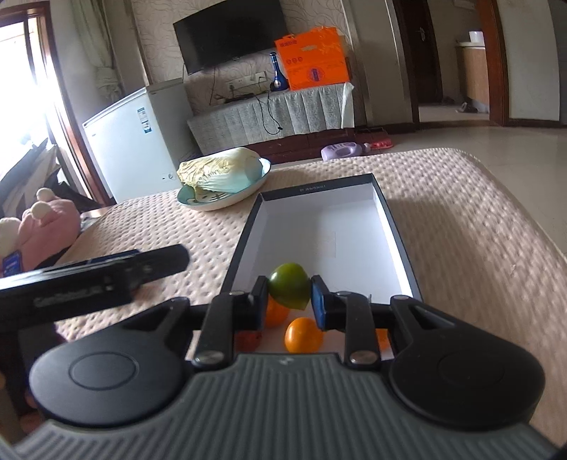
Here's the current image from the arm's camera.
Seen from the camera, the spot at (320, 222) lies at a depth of 35.8 cm.
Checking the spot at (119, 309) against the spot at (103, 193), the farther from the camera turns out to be the spot at (103, 193).
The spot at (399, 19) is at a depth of 142.9 cm.
